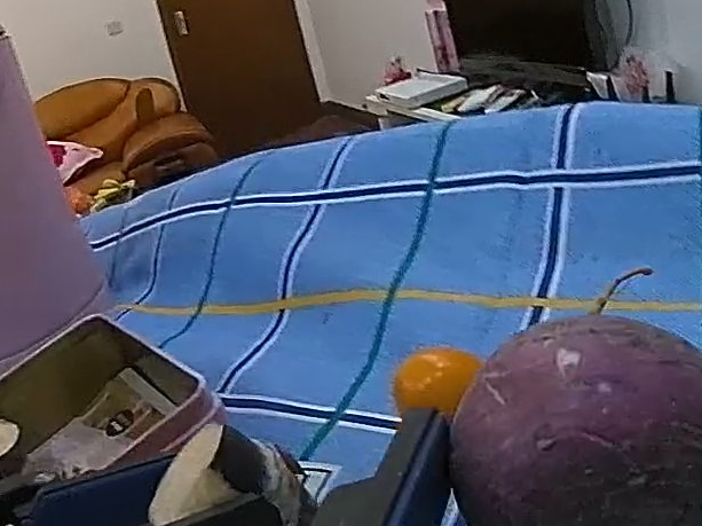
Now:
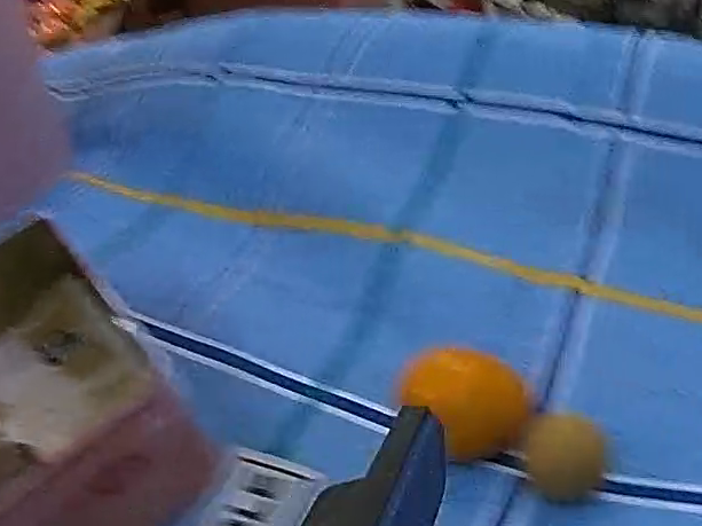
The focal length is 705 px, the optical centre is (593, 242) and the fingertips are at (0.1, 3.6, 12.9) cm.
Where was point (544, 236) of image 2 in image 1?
[505, 273]
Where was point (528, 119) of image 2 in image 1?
[482, 187]
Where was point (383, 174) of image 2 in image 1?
[371, 252]
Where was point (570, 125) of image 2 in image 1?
[517, 185]
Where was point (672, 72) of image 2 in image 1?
[595, 127]
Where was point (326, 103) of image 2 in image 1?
[319, 208]
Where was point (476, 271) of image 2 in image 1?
[454, 308]
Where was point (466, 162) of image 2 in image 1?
[436, 230]
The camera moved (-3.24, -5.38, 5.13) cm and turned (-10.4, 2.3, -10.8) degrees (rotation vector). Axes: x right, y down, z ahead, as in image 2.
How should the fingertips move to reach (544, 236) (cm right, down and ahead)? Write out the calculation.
Same point in image 1: (505, 273)
Lens distortion: small
With the camera's turn undone = (505, 273) rotated by (10.4, -2.3, 10.8) degrees = (483, 125)
Parallax in y = 125 - 236 = -111 px
Pixels from centre = 125 - 242 = -117 px
Depth = (focal length * move down - pixels from centre * move ahead) / parallax = (705 * (-5.38) - (-117) * 5.13) / (-111) = (-3792.9 - (-600.21)) / (-111) = -3192.69 / (-111) = 28.8 cm
Right of the camera = (x - centre x) * depth / focal length = (544 - 593) * 28.8 / 705 = -2.0 cm
Down from the camera = (y - centre y) * depth / focal length = (236 - 242) * 28.8 / 705 = -0.2 cm
From the fingertips = (right, down, depth) - fingertips = (-2.0, -0.2, 28.8) - (0.1, 3.6, 12.9) = (-2.1, -3.8, 15.9) cm
Is that point where the fingertips would close? no
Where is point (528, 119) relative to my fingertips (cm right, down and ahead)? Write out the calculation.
Same point in image 1: (482, 187)
Lens distortion: small
With the camera's turn undone = (482, 187) rotated by (10.4, -2.3, 10.8) degrees = (474, 31)
Parallax in y = 31 - 119 = -88 px
Pixels from centre = 31 - 242 = -211 px
Depth = (focal length * move down - pixels from centre * move ahead) / parallax = (705 * (-5.38) - (-211) * 5.13) / (-88) = (-3792.9 - (-1082.43)) / (-88) = -2710.47 / (-88) = 30.8 cm
Right of the camera = (x - centre x) * depth / focal length = (528 - 593) * 30.8 / 705 = -2.8 cm
Down from the camera = (y - centre y) * depth / focal length = (119 - 242) * 30.8 / 705 = -5.4 cm
From the fingertips = (right, down, depth) - fingertips = (-2.8, -5.4, 30.8) - (0.1, 3.6, 12.9) = (-2.9, -9.0, 17.9) cm
Is that point where the fingertips would close? no
